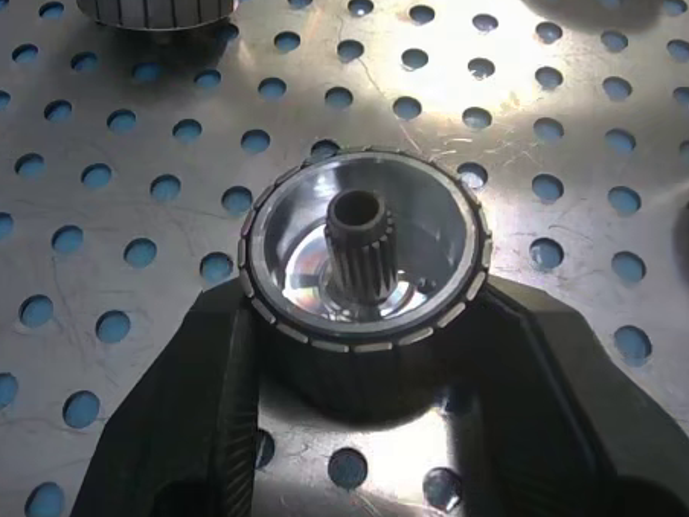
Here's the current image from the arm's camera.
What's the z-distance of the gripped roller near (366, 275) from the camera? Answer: Around 9.4 centimetres.
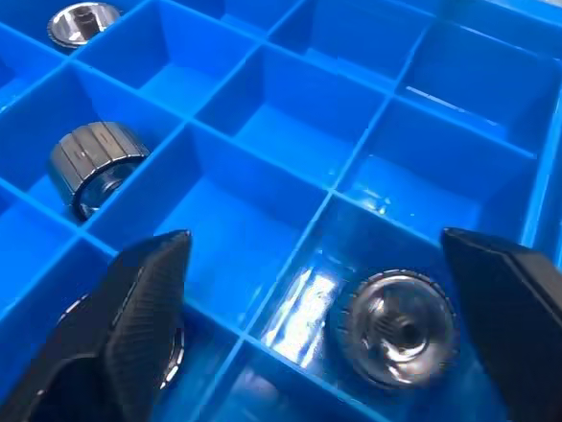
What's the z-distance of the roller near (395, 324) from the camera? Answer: Around 10.5 centimetres.
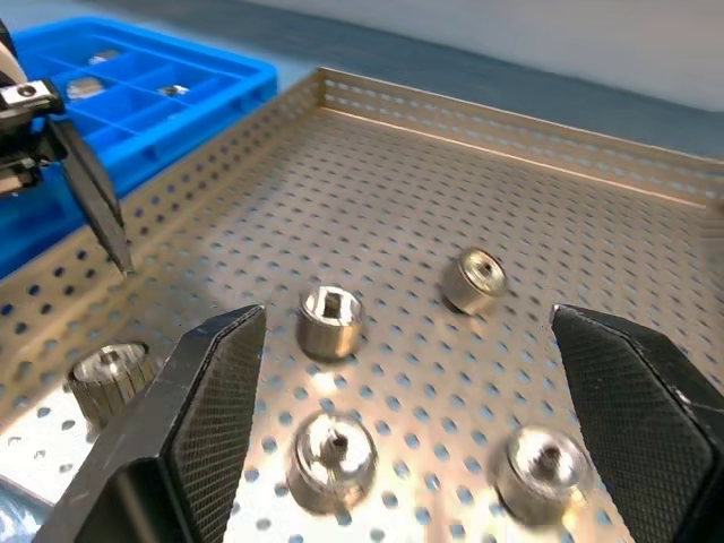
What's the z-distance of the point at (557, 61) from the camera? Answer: Around 56.9 centimetres.
